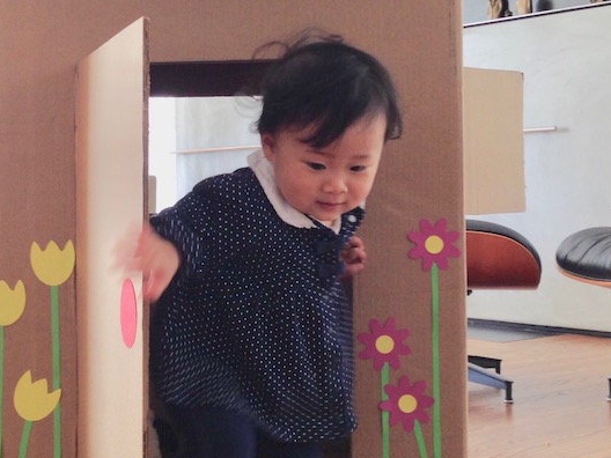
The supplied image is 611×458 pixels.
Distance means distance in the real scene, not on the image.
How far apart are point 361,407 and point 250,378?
15cm

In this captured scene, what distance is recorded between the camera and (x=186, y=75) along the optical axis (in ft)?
4.42

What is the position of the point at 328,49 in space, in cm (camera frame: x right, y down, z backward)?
(3, -20, -108)

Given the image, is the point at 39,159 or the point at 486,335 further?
the point at 486,335

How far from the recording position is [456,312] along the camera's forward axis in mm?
1160

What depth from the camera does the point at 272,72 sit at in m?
1.09

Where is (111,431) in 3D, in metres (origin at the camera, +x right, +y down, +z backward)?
(-0.20, 0.21, -0.98)

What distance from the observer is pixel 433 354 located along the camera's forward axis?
1.16 m

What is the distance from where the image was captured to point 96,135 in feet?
3.36

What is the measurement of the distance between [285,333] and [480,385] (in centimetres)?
157

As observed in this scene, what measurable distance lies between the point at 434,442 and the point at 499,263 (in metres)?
1.30

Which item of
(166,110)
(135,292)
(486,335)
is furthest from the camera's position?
(166,110)

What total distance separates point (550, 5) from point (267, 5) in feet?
9.71

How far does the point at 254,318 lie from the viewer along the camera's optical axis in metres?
1.11

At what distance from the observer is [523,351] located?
3.22 metres

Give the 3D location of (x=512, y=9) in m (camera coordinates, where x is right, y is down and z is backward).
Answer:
(0.85, -0.90, -3.94)

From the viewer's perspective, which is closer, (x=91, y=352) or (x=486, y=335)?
(x=91, y=352)

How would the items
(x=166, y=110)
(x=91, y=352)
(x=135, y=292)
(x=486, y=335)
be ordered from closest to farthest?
1. (x=135, y=292)
2. (x=91, y=352)
3. (x=486, y=335)
4. (x=166, y=110)

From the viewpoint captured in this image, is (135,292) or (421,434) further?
(421,434)

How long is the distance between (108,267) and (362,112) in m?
0.32

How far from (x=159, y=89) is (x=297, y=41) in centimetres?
37

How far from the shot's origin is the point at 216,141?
5.01 meters

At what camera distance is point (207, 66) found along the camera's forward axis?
1238mm
